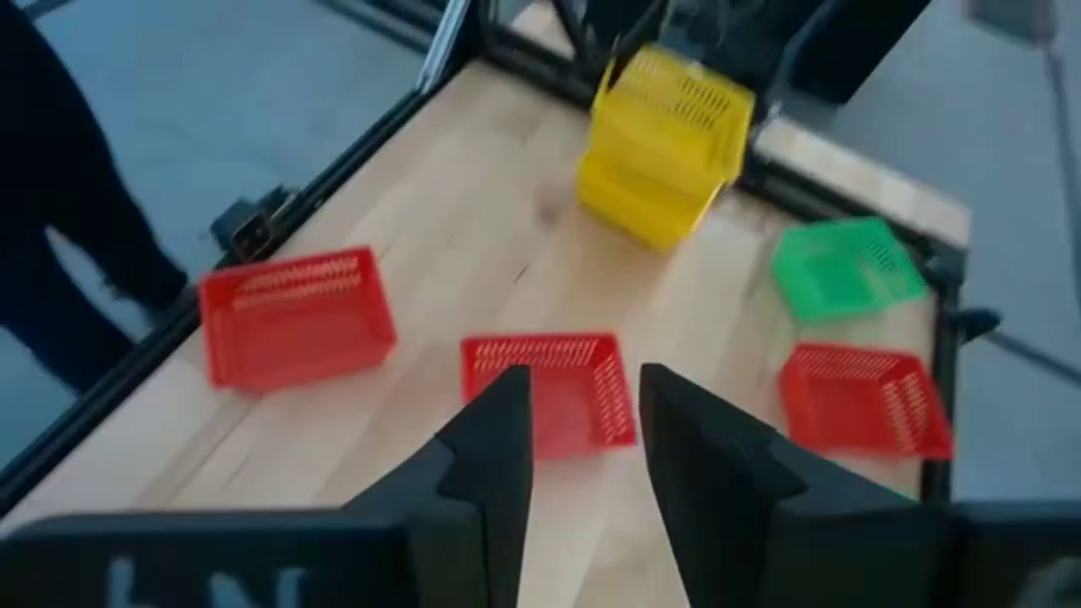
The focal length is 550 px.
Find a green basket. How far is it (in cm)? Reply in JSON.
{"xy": [845, 267], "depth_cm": 70.3}
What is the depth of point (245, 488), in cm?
45.9
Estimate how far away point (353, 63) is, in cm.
199.0
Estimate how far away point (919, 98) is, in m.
2.58
